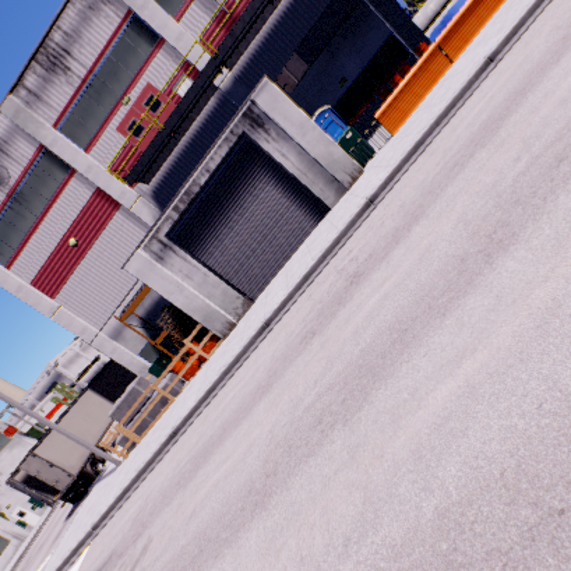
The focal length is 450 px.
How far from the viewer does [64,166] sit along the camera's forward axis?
25511 mm

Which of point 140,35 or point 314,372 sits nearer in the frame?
point 314,372

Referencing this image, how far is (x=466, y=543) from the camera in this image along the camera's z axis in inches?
123

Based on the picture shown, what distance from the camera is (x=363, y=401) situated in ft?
19.6

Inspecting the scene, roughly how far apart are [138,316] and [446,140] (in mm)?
20795

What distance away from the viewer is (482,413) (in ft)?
12.9

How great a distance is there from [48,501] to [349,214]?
23870mm

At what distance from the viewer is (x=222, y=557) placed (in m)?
6.39

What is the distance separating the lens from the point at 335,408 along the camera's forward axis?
6570 mm

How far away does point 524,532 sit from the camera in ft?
9.25

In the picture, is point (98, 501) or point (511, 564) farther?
point (98, 501)

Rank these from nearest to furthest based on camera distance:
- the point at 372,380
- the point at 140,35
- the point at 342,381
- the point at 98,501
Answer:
the point at 372,380, the point at 342,381, the point at 98,501, the point at 140,35

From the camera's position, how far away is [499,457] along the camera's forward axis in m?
3.43

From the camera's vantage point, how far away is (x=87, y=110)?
81.7ft

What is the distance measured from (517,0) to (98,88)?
1961cm

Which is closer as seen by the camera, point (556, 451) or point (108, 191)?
point (556, 451)

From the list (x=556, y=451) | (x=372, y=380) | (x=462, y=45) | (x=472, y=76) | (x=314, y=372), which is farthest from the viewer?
(x=462, y=45)

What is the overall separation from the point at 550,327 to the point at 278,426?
5.32 meters

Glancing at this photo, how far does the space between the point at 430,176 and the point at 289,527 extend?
8.34 m

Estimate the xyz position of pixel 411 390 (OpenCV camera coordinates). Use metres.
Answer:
(1.53, 1.28, 5.19)

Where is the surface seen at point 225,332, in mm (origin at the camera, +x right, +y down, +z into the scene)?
(-2448, 2073, 18984)

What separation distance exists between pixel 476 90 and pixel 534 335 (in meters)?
10.6

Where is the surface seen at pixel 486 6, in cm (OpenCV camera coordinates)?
(727, -991, 1644)
